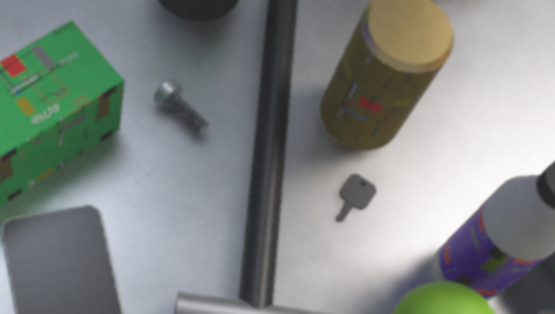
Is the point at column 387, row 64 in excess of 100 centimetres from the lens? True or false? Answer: false
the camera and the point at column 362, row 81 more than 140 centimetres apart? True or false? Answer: false
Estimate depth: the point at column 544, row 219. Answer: 57.8 centimetres
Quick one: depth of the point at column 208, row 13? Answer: 74.9 centimetres
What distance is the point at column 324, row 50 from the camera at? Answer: 76.8 centimetres
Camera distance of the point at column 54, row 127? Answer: 61.3 centimetres
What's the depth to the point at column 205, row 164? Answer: 69.8 centimetres
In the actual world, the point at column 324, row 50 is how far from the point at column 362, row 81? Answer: 12.0 centimetres
